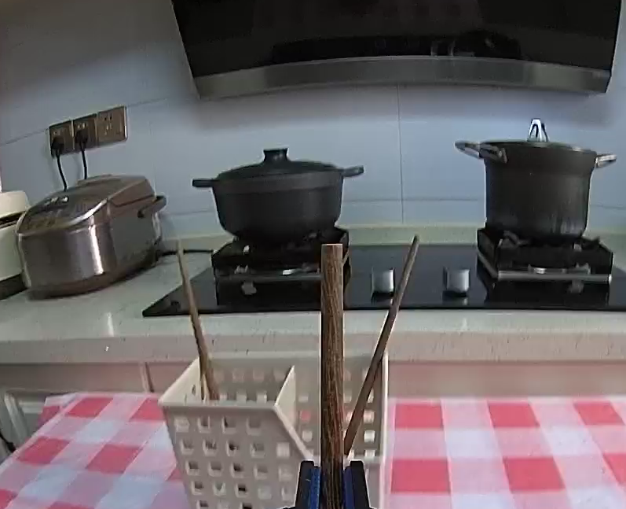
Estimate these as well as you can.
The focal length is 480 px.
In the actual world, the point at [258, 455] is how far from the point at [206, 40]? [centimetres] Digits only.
90.6
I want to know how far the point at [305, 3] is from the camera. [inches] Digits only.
34.9
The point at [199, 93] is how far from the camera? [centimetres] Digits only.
105.0
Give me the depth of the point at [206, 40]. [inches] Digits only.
37.5
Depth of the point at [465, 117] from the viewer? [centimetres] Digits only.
105.4
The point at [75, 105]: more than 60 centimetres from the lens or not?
yes
